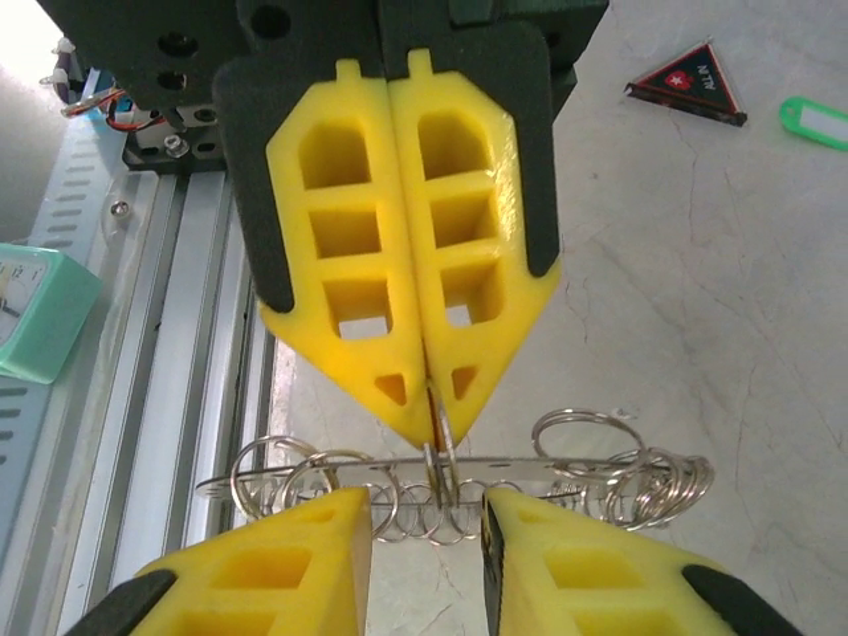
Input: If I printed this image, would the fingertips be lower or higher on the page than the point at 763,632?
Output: higher
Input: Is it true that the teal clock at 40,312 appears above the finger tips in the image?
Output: yes
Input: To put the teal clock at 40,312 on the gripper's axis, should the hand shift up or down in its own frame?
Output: down
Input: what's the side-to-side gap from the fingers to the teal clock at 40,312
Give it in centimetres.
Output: left by 18.0
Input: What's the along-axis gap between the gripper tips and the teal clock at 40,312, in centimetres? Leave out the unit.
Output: 15.0
